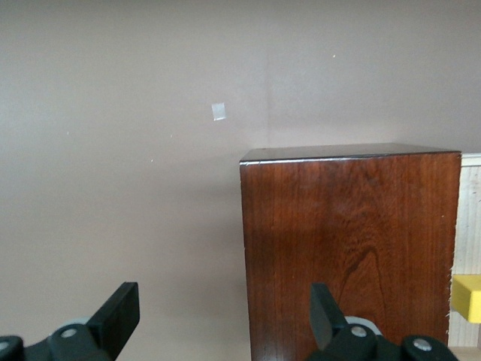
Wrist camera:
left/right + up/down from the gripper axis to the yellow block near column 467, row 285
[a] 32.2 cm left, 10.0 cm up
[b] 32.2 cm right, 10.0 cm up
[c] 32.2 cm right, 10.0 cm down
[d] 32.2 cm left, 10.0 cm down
[c]
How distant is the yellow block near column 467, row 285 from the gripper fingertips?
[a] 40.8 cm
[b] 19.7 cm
[a]
